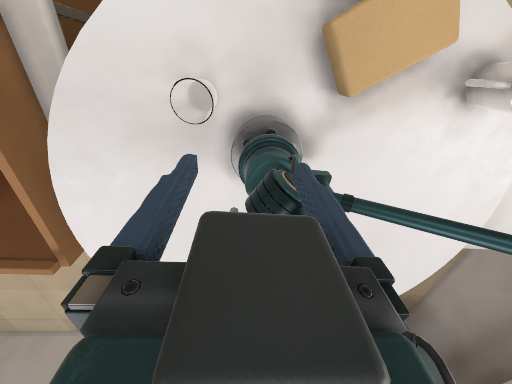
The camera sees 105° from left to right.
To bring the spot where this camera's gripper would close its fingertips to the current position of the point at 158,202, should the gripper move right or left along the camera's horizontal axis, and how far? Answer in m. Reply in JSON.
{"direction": "left", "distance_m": 0.042}

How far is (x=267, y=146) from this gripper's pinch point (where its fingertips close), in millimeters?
178

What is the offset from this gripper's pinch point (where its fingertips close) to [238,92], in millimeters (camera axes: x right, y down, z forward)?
(-26, -170, 211)

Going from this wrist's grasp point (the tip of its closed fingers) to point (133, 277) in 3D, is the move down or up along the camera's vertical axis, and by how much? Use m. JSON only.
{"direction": "down", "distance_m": 0.045}

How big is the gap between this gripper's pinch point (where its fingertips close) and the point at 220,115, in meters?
0.28

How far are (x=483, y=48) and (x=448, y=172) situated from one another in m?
0.26

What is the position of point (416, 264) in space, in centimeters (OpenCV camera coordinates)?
(56.0, 25.3, 68.9)

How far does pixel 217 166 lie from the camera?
45.8 cm

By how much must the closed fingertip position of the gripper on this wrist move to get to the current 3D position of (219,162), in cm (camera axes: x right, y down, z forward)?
(-7.6, -4.7, 28.6)

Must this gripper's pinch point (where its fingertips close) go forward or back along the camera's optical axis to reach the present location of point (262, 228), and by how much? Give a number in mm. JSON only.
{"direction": "back", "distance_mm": 121}

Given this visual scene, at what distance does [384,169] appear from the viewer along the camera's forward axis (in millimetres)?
482

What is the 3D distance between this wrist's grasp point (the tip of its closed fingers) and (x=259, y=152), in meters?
0.15

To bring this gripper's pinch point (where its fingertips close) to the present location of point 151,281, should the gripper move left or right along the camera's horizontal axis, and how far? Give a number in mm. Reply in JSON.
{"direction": "left", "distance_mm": 22}

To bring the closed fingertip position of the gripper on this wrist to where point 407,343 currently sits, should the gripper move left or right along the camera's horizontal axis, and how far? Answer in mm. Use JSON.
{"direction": "right", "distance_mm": 45}

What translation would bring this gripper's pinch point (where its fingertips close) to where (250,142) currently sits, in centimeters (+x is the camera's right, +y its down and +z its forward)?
(-0.2, -6.5, 17.3)

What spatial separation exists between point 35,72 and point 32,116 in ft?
0.38

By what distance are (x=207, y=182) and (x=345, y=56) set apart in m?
0.36

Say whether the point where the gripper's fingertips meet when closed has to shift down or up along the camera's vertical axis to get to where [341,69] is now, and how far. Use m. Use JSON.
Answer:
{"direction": "up", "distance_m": 0.182}

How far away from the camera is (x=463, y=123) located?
43.1 centimetres

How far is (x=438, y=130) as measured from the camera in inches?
17.18
